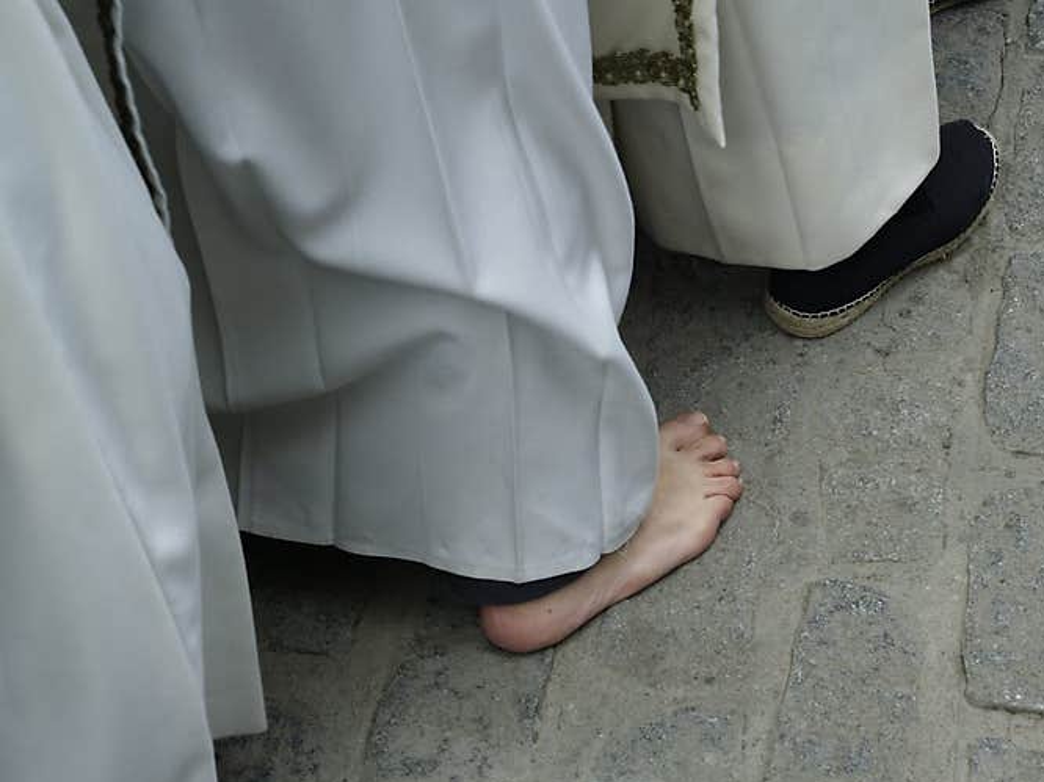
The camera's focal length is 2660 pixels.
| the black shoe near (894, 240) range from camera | 2531 mm |
